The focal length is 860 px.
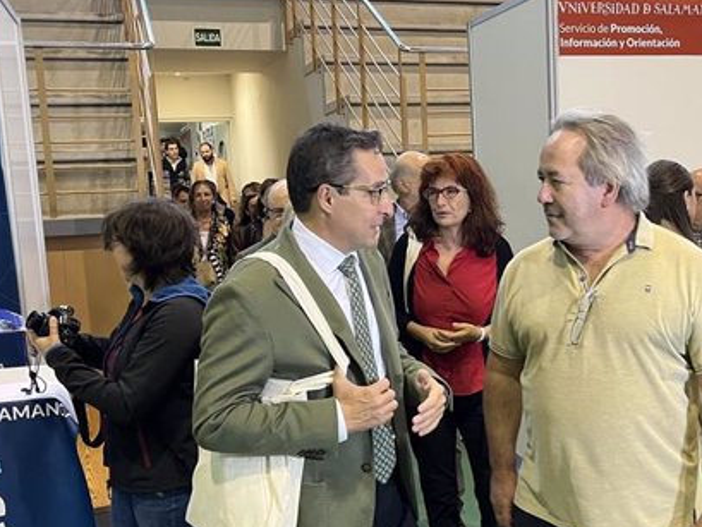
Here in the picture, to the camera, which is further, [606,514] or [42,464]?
[42,464]

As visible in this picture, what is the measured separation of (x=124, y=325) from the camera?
2145 millimetres

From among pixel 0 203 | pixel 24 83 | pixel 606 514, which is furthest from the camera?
pixel 24 83

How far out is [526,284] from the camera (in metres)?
1.71

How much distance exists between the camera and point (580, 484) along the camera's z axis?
1.57 metres

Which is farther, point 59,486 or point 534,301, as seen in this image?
point 59,486

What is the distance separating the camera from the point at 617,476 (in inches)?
61.1

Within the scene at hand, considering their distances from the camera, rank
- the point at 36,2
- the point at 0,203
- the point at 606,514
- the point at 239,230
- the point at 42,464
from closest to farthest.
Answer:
the point at 606,514, the point at 42,464, the point at 0,203, the point at 239,230, the point at 36,2

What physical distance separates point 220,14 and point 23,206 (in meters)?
5.15

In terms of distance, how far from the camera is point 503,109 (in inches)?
161

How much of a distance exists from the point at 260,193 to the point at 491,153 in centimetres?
130

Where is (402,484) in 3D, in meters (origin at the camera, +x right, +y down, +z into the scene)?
(0.11, 0.46, 1.76)

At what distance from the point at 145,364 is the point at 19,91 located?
5.97ft

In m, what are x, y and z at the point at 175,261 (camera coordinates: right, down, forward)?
(-0.41, 0.00, 2.09)

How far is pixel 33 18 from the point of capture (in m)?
7.57

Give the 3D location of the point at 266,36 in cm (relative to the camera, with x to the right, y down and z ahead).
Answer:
(-76, -209, 812)

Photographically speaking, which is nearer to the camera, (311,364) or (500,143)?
(311,364)

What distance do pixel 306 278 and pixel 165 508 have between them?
86cm

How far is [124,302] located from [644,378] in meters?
4.26

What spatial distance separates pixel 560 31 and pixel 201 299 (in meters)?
2.20

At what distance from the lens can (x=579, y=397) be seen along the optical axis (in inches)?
61.7

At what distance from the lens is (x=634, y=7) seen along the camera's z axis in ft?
11.9

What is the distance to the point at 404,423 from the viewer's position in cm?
177
